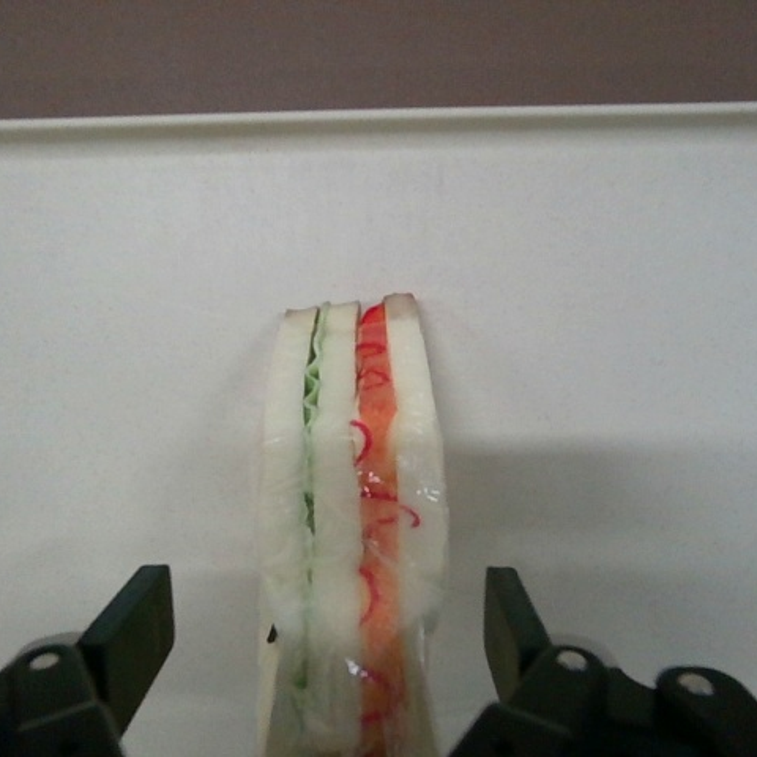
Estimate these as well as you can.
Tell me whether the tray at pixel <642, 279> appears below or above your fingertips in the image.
above
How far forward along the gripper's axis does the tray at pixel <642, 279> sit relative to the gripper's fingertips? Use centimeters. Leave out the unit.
6.7
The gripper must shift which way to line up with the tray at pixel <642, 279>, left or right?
right
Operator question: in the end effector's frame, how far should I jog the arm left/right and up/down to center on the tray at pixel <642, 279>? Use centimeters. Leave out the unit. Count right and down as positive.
[10.7, -8.0]
